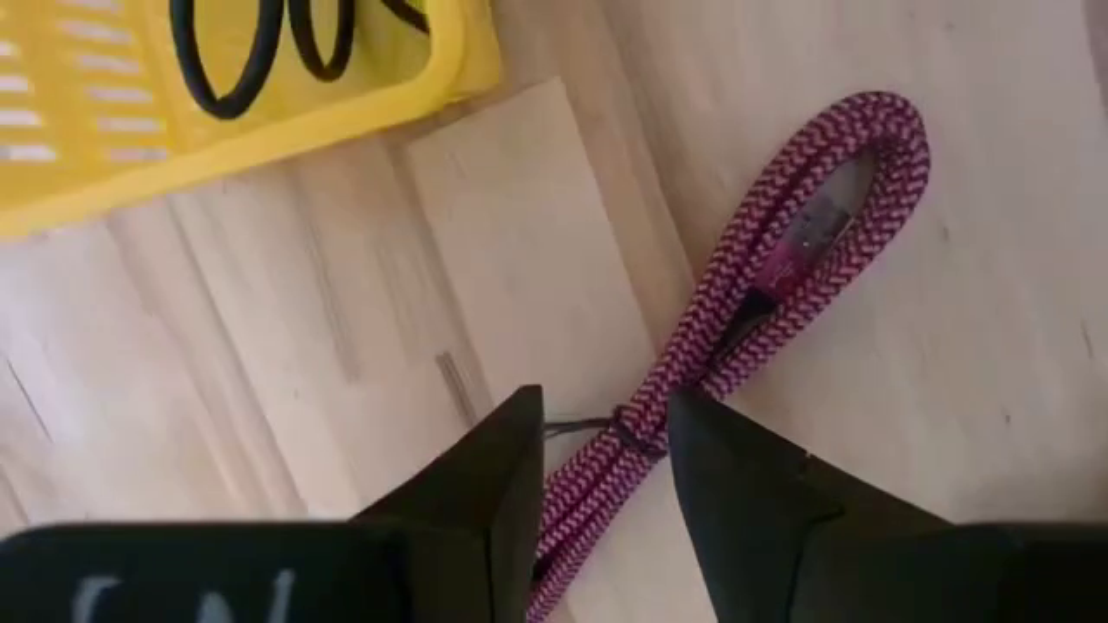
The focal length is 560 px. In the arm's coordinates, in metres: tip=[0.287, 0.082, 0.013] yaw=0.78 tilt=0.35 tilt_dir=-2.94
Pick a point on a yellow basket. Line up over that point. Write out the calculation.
Yellow basket: pixel (109, 137)
Where the gripper would land: (627, 388)
Gap right in the picture ~ -0.122 m
Gap up in the picture ~ 0.059 m
Picture right, in the arm's axes = (cos(yaw), sin(yaw)) = (cos(0.78), sin(0.78)) = (0.711, 0.703)
Picture up, in the arm's axes = (-sin(yaw), cos(yaw)) = (-0.703, 0.711)
Move = gap right * picture right + gap up * picture up = -0.122 * (0.711, 0.703) + 0.059 * (-0.703, 0.711) = (-0.128, -0.044) m
New position = tip + move = (0.287, 0.082) + (-0.128, -0.044) = (0.159, 0.038) m
Distance to move = sqrt((-0.128)**2 + (-0.044)**2) = 0.135 m
Already lined up (within 0.02 m)? 0.135 >= 0.02, so no
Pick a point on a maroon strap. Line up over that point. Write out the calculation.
Maroon strap: pixel (871, 123)
Where the gripper would land: (627, 388)
Gap right in the picture ~ 0.046 m
Gap up in the picture ~ 0.055 m
Picture right, in the arm's axes = (cos(yaw), sin(yaw)) = (cos(0.78), sin(0.78)) = (0.711, 0.703)
Picture up, in the arm's axes = (-sin(yaw), cos(yaw)) = (-0.703, 0.711)
Move = gap right * picture right + gap up * picture up = 0.046 * (0.711, 0.703) + 0.055 * (-0.703, 0.711) = (-0.006, 0.071) m
New position = tip + move = (0.287, 0.082) + (-0.006, 0.071) = (0.281, 0.153) m
Distance to move = sqrt((-0.006)**2 + 0.071**2) = 0.071 m
Already lined up (within 0.02 m)? 0.071 >= 0.02, so no
